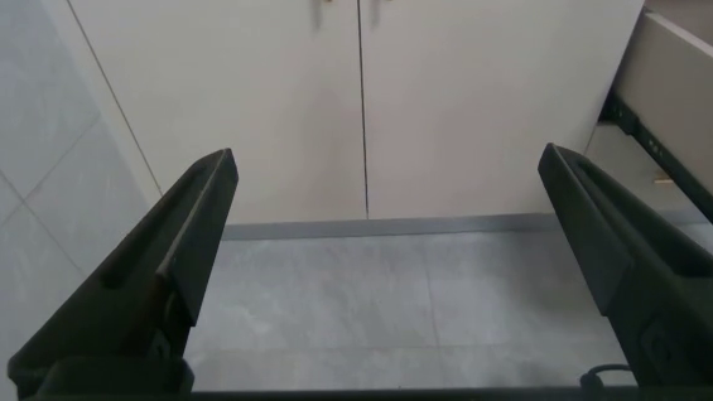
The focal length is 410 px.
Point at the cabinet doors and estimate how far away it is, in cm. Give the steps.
Position in the image: (462, 75)
Opposite edges: (364, 81), (611, 81)
Span in the image = 611 - 364 = 247 px
True span ≈ 41.6 cm
Distance from the camera = focal length × true span / span in the image = 410 × 41.6 / 247 = 69.1 cm
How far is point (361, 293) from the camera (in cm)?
90.0
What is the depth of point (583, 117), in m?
0.735
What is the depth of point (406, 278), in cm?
92.2
